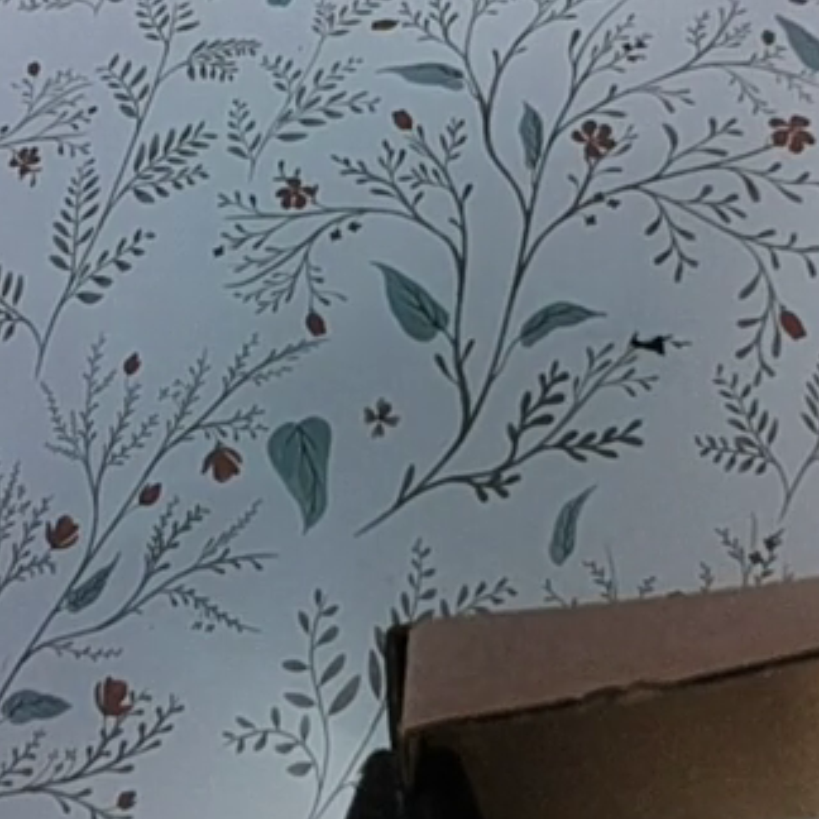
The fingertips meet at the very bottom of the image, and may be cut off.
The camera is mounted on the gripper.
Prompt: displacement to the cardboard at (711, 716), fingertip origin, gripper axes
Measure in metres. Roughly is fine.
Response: Right by 0.03 m; up by 0.01 m; back by 0.00 m.

